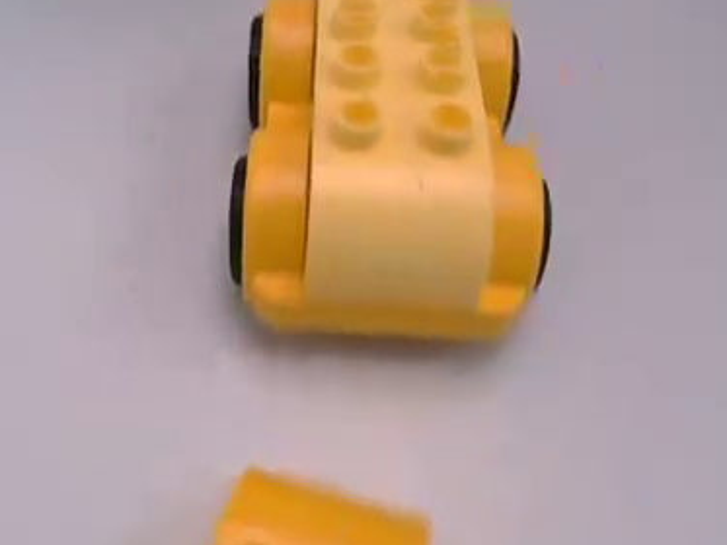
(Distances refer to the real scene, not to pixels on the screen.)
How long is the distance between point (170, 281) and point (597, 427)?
0.094 m

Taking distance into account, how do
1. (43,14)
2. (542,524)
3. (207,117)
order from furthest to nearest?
(43,14) → (207,117) → (542,524)

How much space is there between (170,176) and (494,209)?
0.082 metres

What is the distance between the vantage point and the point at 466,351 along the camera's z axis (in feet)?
0.528

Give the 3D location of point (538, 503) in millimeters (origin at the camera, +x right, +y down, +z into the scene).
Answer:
(32, 43, 141)

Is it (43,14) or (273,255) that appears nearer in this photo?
(273,255)

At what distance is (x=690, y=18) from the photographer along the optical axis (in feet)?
0.798

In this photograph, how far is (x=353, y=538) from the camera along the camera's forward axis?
0.365 ft

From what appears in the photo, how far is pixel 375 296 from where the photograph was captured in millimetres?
141

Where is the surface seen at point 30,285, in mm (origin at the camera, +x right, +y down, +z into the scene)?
(-72, 3, 159)

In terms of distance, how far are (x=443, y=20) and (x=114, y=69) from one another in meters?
0.094

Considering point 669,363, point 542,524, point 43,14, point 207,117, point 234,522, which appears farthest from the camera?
point 43,14

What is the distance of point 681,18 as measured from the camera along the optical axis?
9.56 inches

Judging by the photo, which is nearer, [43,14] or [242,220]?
[242,220]

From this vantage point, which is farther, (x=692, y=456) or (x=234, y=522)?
(x=692, y=456)

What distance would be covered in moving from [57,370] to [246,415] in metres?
0.040

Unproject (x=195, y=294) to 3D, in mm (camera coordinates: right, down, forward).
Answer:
(-36, 5, 162)

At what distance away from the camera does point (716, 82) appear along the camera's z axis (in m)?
0.225

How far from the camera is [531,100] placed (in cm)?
21.3

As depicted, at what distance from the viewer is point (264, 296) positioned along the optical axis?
0.467 feet

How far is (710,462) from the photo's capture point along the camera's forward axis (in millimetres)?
151

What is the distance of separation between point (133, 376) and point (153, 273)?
26mm

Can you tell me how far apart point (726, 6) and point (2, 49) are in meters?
0.214
